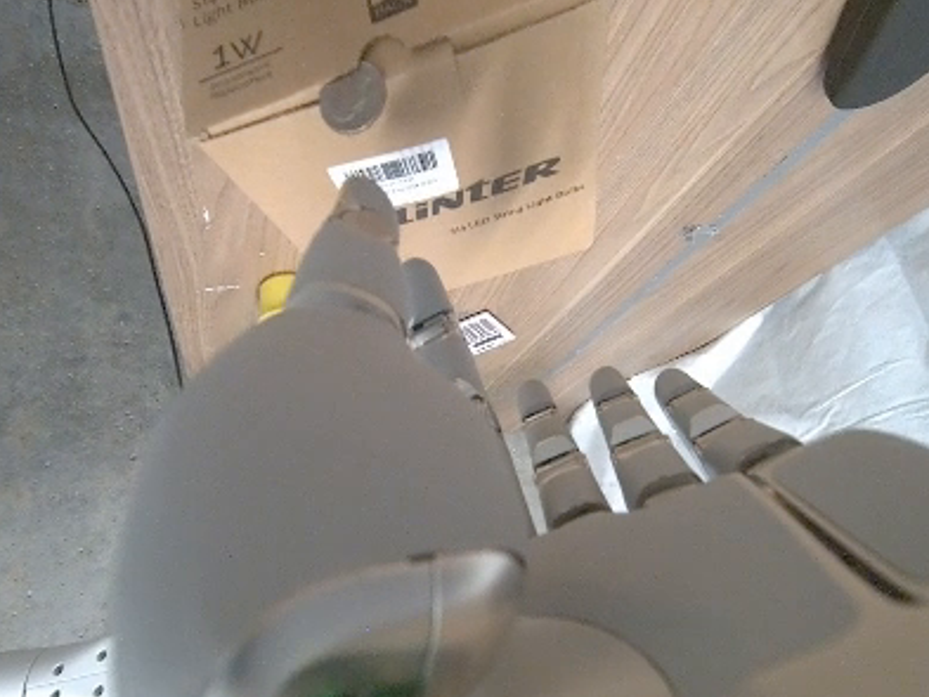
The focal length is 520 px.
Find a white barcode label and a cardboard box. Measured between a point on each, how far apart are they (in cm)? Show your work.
White barcode label: at (414, 171), depth ≈ 21.5 cm
Cardboard box: at (450, 43), depth ≈ 17.1 cm
Difference across the image ≈ 2.7 cm
Depth difference = 21.5 − 17.1 = 4.4 cm
Distance = √(difference across the image² + depth difference²) = √(2.7² + 4.4²) = 5.2 cm
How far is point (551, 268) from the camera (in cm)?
50.1
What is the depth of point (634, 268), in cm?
54.0
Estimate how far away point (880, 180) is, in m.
0.490
